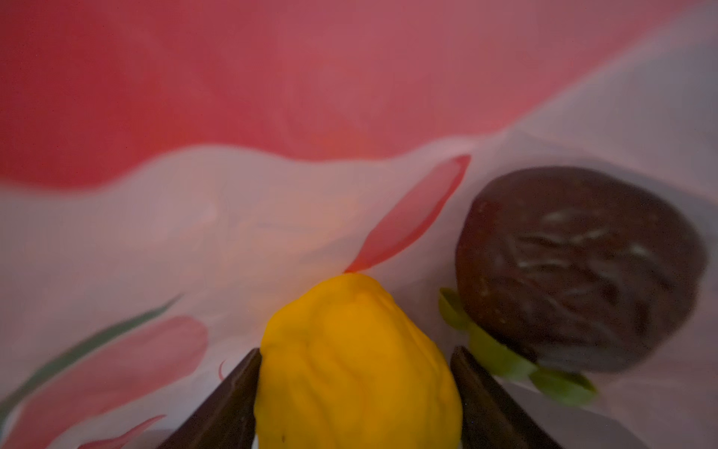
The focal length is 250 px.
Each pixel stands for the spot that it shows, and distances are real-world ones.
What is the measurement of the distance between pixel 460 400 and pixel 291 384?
0.182 ft

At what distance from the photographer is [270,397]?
0.080 m

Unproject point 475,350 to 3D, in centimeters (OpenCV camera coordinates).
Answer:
(4.0, 4.1, 8.3)

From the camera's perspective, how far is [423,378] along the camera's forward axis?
7.7 centimetres

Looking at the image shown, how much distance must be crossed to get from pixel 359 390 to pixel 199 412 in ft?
0.140

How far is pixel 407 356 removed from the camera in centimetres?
7.9

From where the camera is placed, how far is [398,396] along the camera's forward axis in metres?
0.073

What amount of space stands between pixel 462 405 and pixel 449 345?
0.092 ft

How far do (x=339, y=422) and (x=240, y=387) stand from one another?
0.102ft

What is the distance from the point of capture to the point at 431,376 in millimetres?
79

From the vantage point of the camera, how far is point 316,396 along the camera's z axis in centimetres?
7.5

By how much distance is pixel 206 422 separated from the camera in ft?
0.204

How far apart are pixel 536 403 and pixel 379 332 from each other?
72mm

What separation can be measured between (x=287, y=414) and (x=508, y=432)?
0.059m

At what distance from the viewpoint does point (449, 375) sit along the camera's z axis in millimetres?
83

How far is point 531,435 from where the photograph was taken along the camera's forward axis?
0.057 meters

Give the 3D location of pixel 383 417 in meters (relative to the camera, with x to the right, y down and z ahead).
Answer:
(0.008, 0.053, 0.071)

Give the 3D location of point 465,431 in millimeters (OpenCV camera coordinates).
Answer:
(36, 65, 81)
